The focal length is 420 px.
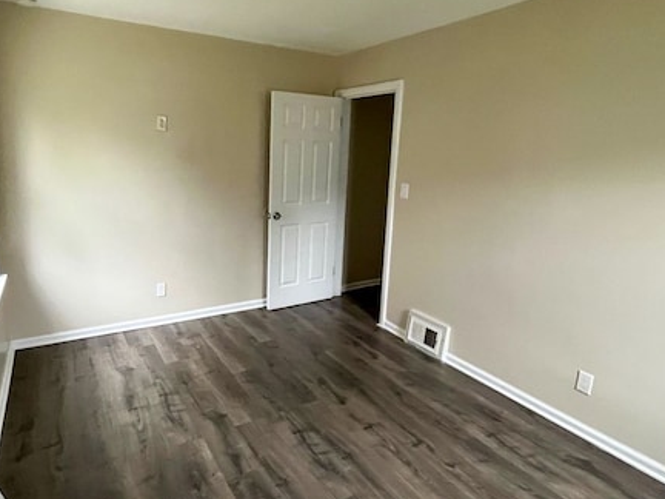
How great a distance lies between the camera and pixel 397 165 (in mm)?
3440

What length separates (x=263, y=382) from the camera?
2795 millimetres

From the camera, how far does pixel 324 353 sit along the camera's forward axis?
326 cm

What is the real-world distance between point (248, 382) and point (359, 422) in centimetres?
77

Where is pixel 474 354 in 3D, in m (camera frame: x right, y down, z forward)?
(0.95, 0.71, 3.06)

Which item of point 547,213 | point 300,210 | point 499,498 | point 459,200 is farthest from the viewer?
point 300,210

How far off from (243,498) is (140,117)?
8.57ft

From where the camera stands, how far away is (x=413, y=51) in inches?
126

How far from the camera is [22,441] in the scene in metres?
2.06

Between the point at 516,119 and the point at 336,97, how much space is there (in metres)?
1.80

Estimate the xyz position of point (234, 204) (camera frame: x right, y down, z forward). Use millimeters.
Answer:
(-885, -411, 3644)

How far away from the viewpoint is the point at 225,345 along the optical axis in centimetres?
324

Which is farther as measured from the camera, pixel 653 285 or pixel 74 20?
pixel 74 20

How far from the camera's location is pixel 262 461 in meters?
2.13

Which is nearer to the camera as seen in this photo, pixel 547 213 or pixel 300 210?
pixel 547 213

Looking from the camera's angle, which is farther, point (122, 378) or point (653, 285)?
point (122, 378)

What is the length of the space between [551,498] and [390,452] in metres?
0.72

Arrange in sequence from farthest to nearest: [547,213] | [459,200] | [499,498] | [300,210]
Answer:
[300,210]
[459,200]
[547,213]
[499,498]

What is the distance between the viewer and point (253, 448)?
86.6 inches

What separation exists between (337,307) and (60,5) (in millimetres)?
3312

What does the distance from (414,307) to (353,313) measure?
2.59ft

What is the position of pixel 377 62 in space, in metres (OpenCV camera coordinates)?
(0.37, -1.60, 3.55)

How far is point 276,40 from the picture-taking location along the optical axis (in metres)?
3.42
